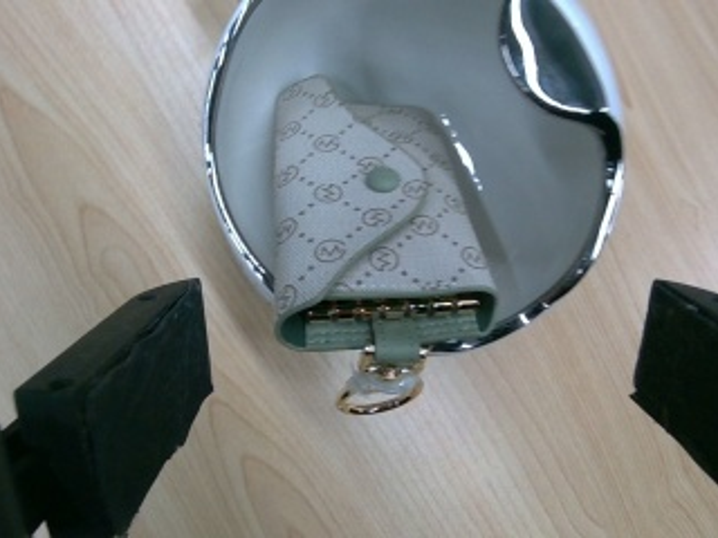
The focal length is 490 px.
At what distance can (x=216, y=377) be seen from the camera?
214mm

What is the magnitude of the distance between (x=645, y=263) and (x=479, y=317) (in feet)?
0.595

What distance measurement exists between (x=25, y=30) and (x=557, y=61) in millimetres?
209

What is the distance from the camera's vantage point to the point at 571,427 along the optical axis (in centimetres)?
25.3

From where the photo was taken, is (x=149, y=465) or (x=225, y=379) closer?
(x=149, y=465)

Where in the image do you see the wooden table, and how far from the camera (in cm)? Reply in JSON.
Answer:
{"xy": [41, 178], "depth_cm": 20.4}

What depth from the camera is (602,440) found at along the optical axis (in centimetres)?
25.7

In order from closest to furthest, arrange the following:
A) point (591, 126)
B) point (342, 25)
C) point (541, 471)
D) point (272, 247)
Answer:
point (591, 126) < point (272, 247) < point (342, 25) < point (541, 471)

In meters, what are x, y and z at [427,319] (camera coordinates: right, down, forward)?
(0.021, 0.015, 0.145)

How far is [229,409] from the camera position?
0.214 meters

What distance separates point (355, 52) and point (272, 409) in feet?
0.505

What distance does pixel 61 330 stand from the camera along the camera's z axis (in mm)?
201

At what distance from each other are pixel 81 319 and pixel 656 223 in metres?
0.298

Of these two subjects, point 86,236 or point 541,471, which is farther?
point 541,471

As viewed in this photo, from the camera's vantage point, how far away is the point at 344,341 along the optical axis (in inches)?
5.60

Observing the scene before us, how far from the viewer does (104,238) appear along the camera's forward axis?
20.8cm

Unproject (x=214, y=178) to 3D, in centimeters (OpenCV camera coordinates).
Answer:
(-4.4, -2.8, 15.2)

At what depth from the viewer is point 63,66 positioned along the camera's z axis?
20.7cm

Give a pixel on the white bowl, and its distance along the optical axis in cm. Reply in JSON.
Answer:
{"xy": [232, 135], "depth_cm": 16.4}
